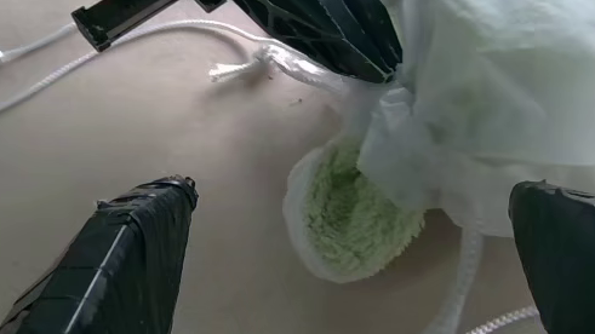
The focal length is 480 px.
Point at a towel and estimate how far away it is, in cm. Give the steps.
Location: (349, 213)
Edges: (295, 164), (387, 264)
Size in pixels = √((387 − 295)² + (264 − 164)²) = 136 px
Physical size ≈ 4.0 cm
Depth = focal length × physical size ÷ size in pixels = 480 × 4.0 ÷ 136 = 14.1 cm
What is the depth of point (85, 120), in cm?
22.6
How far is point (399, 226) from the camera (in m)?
0.134
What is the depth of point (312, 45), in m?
0.155
